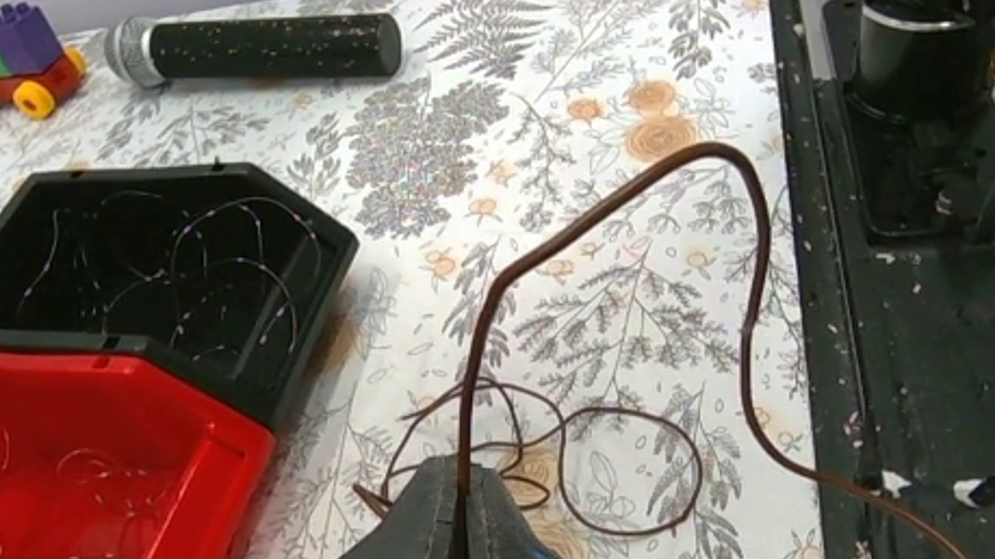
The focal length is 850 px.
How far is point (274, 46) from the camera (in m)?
0.582
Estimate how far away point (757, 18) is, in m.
0.520
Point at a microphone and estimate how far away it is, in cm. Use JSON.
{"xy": [148, 53], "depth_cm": 61.2}
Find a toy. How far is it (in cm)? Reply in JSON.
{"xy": [18, 63], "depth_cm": 64.4}
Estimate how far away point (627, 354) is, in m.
0.389
